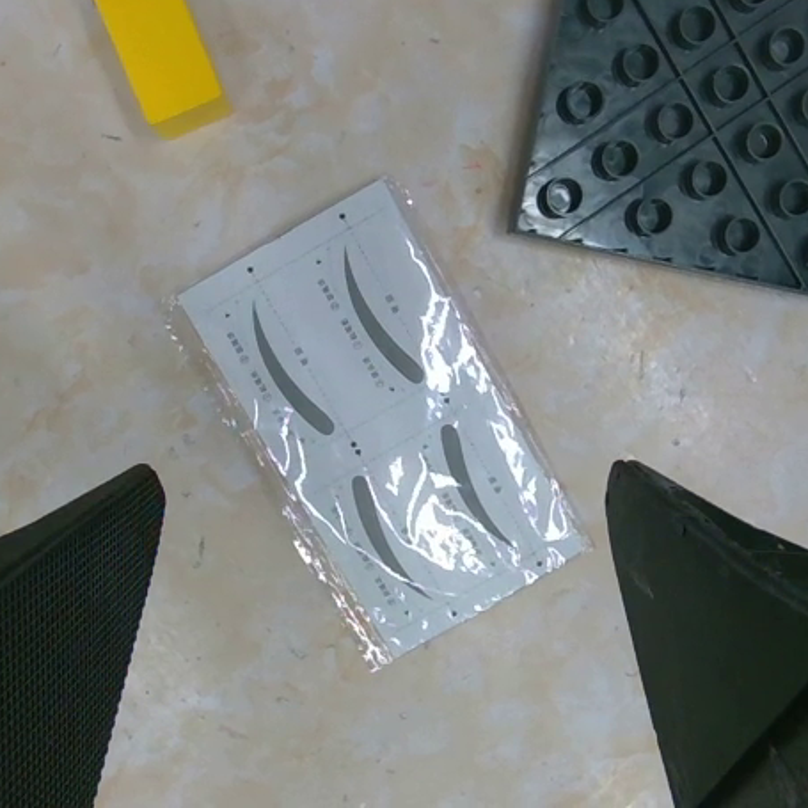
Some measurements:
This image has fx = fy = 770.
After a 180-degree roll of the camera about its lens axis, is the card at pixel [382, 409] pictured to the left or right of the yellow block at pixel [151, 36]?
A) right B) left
B
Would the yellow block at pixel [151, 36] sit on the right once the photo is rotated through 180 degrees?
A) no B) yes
B
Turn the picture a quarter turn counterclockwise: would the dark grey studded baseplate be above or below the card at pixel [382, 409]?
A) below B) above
B
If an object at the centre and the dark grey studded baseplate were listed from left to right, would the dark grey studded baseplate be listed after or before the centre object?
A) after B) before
A
